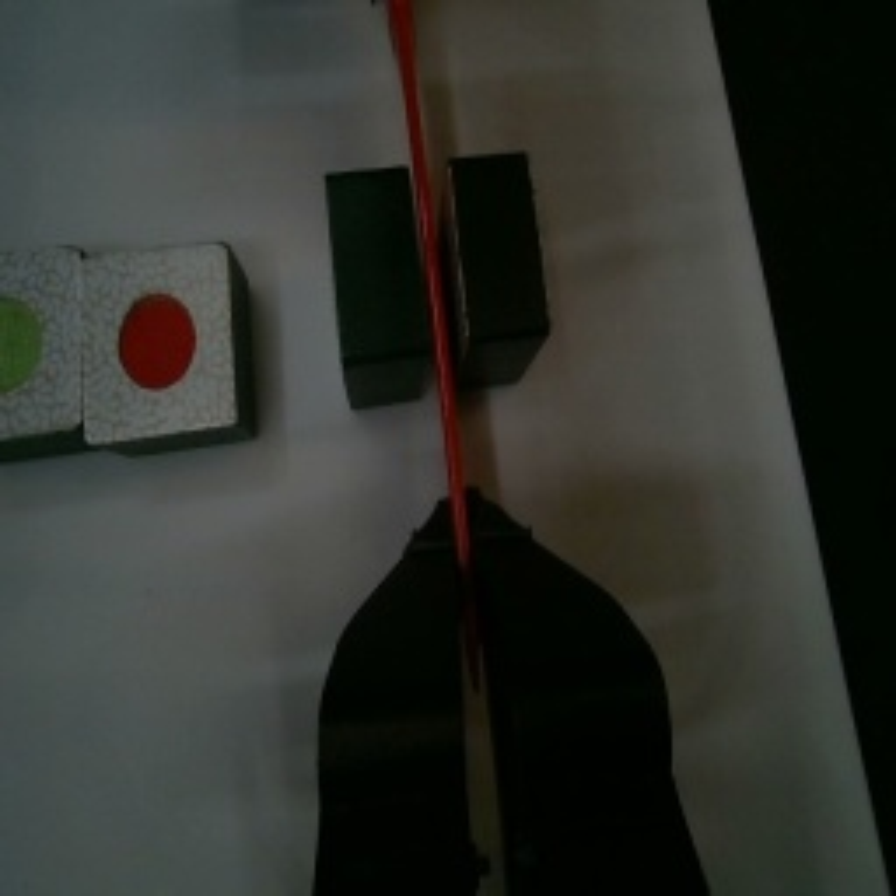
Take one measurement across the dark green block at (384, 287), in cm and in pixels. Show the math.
Real span ≈ 1.8 cm
Edge pixels: (338, 291), (422, 284)
Span in the image = √((422 − 338)² + (291 − 284)²) = 84 px
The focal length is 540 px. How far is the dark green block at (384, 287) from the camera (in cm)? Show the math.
Depth = focal length × real span ÷ span in the image = 540 × 1.8 ÷ 84 = 11.6 cm
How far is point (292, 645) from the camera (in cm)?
14.1
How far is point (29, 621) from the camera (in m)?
0.14
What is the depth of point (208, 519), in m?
0.14
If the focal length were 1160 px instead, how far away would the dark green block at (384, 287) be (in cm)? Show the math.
Depth = focal length × real span ÷ span in the image = 1160 × 1.8 ÷ 84 = 24.9 cm
